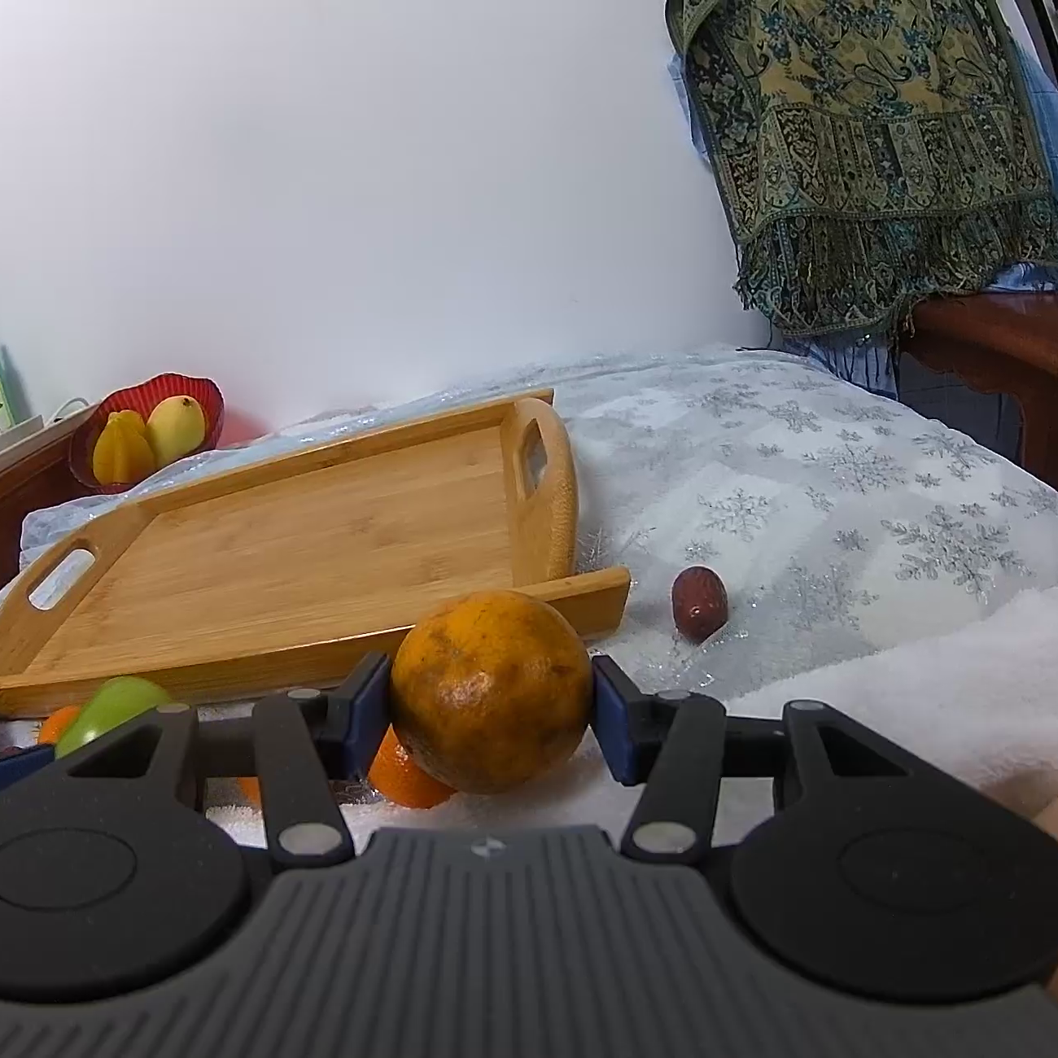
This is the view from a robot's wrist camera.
1. Quick check: width of the mottled orange round fruit at [490, 681], in m? Number only.
0.045
2. Which one is less deep in the scene, the dark purple fruit at [698, 589] or the bamboo tray at [255, 578]?
dark purple fruit
